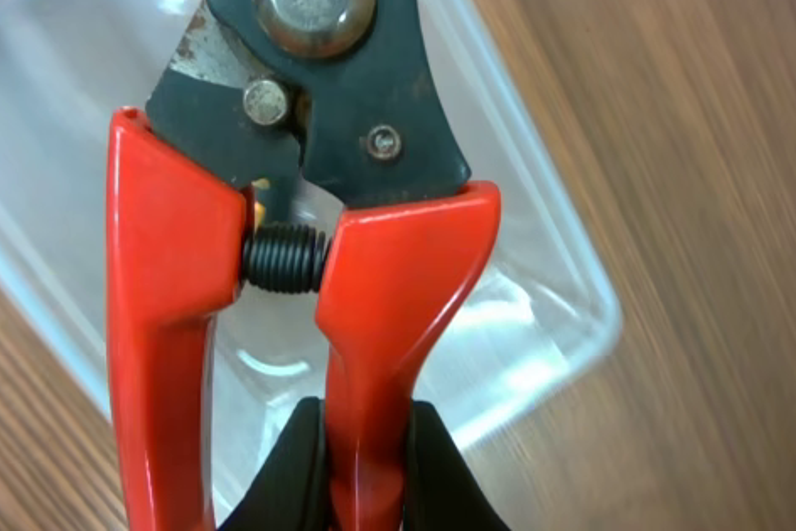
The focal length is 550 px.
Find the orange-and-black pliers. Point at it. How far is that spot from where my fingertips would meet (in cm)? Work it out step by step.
Where the fingertips would meet: at (366, 426), depth ≈ 9.5 cm
Orange-and-black pliers: at (295, 91), depth ≈ 6.5 cm
Ahead = object depth - fingertip depth = 6.5 - 9.5 = -3.0 cm
Right of the fingertips ≈ -0.8 cm
Down from the fingertips ≈ -5.1 cm
Total distance = sqrt(ahead^2 + right^2 + down^2) = sqrt((-3.0)^2 + (-0.8)^2 + (-5.1)^2) = 6.0 cm
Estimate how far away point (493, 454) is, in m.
0.326
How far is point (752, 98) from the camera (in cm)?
30.4
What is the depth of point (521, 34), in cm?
28.6
